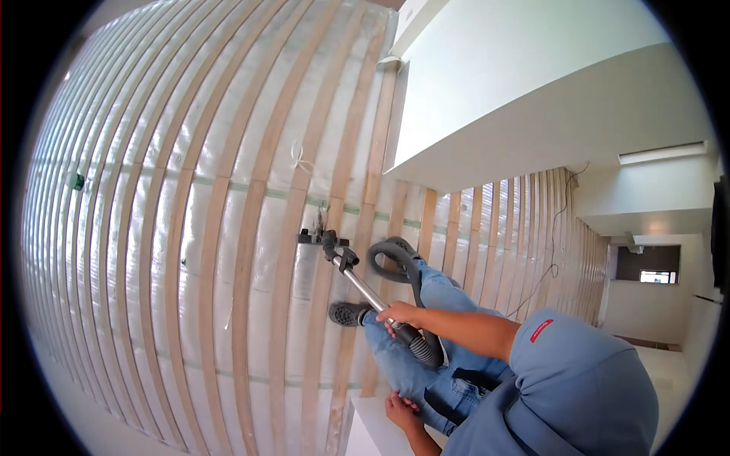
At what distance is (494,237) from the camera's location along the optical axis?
4.944 feet

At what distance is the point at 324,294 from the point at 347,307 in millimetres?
131

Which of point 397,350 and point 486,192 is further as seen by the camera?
point 486,192

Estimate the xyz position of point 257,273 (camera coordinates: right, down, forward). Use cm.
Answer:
(-55.7, 19.0, 101.6)

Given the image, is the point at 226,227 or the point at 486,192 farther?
the point at 486,192

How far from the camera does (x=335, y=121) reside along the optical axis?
116.7 cm

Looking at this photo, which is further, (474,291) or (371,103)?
(474,291)

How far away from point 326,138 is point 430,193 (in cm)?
67.8

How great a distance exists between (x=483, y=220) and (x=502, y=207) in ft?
0.832

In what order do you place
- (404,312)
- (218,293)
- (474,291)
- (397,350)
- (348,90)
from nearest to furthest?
1. (404,312)
2. (397,350)
3. (218,293)
4. (348,90)
5. (474,291)

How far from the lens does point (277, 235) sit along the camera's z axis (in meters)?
1.057

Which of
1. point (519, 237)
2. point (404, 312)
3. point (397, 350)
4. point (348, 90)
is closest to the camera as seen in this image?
point (404, 312)

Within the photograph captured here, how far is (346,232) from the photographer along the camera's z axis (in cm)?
115.9

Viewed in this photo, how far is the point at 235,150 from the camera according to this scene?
977 mm

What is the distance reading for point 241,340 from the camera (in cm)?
94.5

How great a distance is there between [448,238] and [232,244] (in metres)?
1.202

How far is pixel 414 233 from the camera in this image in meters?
1.311

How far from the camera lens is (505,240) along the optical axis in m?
1.560

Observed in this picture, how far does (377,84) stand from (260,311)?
144.0 cm

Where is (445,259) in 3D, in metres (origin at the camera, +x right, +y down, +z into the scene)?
(0.437, 0.149, 1.365)

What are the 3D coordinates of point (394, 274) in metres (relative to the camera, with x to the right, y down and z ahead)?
(0.114, 0.217, 1.262)

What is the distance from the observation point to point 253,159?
1011mm

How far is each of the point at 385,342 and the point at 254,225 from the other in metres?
0.787
